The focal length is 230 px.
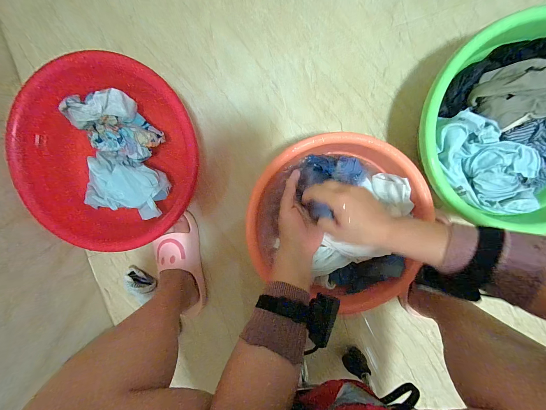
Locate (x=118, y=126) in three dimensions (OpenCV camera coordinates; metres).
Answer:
(-0.308, -0.156, 0.461)

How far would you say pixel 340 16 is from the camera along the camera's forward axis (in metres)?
0.502

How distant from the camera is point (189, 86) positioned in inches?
20.95

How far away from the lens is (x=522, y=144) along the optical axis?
1.321 feet

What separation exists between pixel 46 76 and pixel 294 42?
49.1cm

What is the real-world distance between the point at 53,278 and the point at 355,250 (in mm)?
665

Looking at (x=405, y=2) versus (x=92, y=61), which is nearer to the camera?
(x=92, y=61)

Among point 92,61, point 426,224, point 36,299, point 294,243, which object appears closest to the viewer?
point 426,224

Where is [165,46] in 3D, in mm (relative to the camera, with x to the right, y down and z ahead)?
(-244, -360, 525)

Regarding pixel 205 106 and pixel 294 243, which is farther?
pixel 205 106

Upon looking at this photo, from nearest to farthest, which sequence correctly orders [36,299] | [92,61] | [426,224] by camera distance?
[426,224]
[92,61]
[36,299]

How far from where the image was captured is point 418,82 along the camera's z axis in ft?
1.647

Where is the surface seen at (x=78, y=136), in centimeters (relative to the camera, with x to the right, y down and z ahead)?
(-41.0, -14.5, 48.8)

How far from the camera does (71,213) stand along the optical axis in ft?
1.631

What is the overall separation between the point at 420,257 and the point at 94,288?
2.364ft

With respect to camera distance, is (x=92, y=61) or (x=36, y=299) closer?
(x=92, y=61)

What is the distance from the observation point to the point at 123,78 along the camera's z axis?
44.1 cm

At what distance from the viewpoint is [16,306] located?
1.467 feet

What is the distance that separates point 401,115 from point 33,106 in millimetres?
746

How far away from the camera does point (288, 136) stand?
1.767 ft

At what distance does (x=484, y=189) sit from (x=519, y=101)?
0.153 metres

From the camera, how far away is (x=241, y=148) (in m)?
0.545

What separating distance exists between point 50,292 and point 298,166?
23.93 inches
